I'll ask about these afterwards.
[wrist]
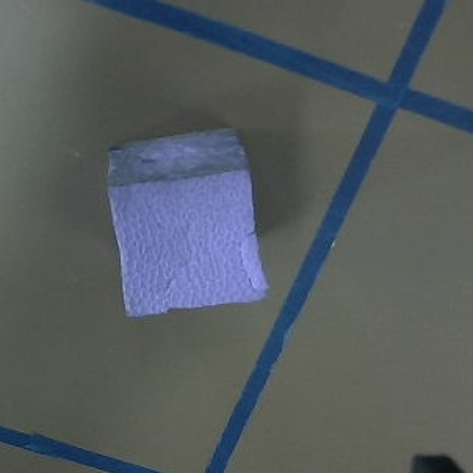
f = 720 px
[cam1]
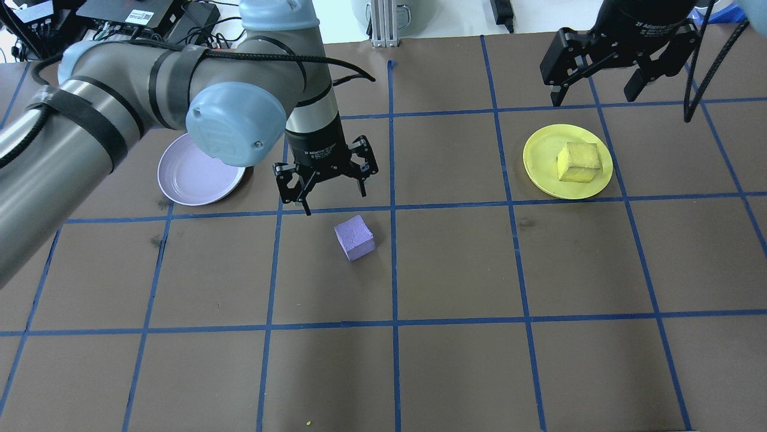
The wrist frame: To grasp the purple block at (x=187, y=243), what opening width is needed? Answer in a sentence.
To fit around the purple block at (x=187, y=243), the fingers should spread 5.5 cm.

